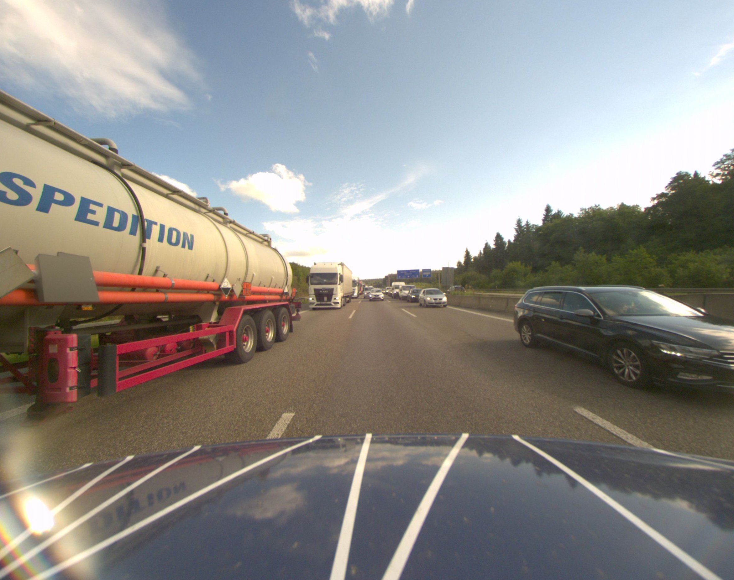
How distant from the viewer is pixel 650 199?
211ft

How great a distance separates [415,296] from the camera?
2963cm

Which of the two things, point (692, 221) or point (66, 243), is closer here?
point (66, 243)

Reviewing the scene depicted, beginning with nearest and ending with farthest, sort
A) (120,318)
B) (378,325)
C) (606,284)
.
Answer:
(120,318) < (378,325) < (606,284)

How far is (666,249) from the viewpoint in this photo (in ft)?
198

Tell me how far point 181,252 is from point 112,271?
121 centimetres

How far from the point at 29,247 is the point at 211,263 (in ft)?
9.12

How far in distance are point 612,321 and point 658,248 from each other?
70.5 m

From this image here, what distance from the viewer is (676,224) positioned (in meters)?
66.2

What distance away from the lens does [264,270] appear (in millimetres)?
7945

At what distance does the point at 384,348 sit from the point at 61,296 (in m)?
6.52

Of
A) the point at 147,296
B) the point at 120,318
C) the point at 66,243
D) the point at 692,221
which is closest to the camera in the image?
the point at 66,243

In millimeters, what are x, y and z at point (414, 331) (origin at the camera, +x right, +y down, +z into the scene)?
(1816, 1589, 10910)

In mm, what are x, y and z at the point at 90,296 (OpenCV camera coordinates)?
(-2805, 71, 2924)

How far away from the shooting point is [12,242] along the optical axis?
8.04 feet

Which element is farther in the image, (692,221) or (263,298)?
(692,221)

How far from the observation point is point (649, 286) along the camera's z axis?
2982cm

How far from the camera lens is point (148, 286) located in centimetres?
399

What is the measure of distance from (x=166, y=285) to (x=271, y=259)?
15.4 ft

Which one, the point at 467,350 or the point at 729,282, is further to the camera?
the point at 729,282

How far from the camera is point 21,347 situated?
2876 millimetres

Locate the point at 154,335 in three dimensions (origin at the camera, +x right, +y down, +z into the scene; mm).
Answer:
(-4022, 870, 5425)

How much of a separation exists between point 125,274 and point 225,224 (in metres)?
3.43
